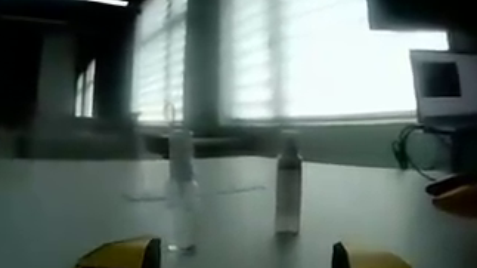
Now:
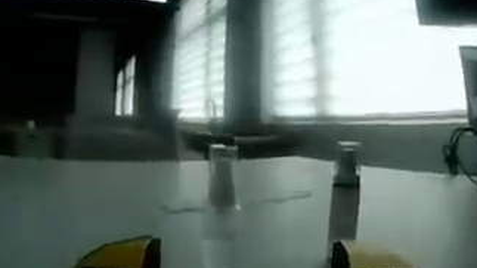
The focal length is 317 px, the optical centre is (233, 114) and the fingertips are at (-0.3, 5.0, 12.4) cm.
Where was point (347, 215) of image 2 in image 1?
[292, 195]
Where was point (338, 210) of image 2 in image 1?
[284, 192]
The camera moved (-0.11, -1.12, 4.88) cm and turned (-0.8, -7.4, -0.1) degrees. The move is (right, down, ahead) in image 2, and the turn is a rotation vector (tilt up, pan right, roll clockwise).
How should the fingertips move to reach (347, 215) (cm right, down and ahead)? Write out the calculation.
In image 1: (292, 195)
Lens distortion: too large to triangulate
Estimated depth ≈ 28.4 cm
Right of the camera ≈ 11.2 cm
Down from the camera ≈ 9.9 cm
Offset = (right, down, depth) - fingertips = (11.2, 9.9, 28.4) - (-0.3, 5.0, 12.4) = (11.5, 4.9, 16.0) cm
Between the fingers? no
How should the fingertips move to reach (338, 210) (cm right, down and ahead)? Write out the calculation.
In image 1: (284, 192)
Lens distortion: too large to triangulate
Estimated depth ≈ 28.8 cm
Right of the camera ≈ 10.4 cm
Down from the camera ≈ 9.4 cm
Offset = (right, down, depth) - fingertips = (10.4, 9.4, 28.8) - (-0.3, 5.0, 12.4) = (10.7, 4.4, 16.4) cm
Between the fingers? no
